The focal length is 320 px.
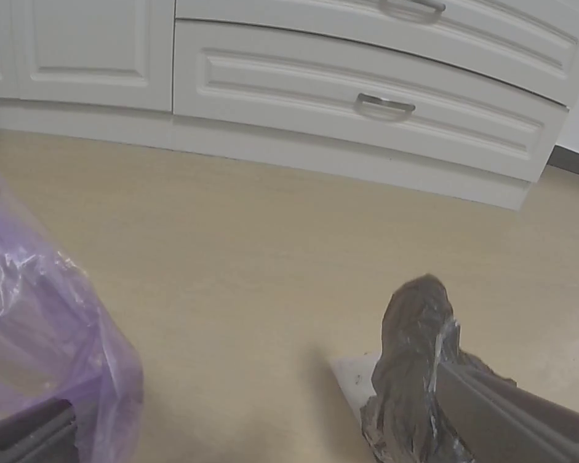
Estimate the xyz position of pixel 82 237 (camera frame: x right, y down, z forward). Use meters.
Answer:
(-0.282, 0.011, 0.386)

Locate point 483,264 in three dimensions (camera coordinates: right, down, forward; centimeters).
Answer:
(31.7, 5.7, 47.2)

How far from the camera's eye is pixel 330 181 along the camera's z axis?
0.63 meters

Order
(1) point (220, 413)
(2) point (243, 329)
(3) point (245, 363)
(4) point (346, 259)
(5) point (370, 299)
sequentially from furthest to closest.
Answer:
(4) point (346, 259), (5) point (370, 299), (2) point (243, 329), (3) point (245, 363), (1) point (220, 413)

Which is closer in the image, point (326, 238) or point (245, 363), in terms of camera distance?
point (245, 363)

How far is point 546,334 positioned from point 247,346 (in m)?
0.40

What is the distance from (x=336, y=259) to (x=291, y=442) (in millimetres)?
250

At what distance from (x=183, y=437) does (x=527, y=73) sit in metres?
0.75

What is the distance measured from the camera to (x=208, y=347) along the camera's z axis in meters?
0.30

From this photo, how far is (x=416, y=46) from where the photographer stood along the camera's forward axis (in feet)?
1.56

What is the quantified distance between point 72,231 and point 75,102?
371 mm

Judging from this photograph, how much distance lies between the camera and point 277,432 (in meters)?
0.24

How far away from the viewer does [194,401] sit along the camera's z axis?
0.25 meters

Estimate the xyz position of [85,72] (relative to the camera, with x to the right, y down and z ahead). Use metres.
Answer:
(-0.421, -0.324, 0.536)

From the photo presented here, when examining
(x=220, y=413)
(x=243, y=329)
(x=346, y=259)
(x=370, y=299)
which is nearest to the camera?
(x=220, y=413)

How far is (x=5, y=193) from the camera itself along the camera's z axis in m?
0.41

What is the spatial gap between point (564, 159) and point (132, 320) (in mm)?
1632

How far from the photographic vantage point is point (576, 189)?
966 mm

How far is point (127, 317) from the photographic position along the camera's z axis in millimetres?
304

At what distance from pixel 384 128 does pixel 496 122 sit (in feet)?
0.77

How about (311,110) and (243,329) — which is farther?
(311,110)

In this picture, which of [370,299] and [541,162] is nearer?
[370,299]

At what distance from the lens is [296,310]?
0.35m
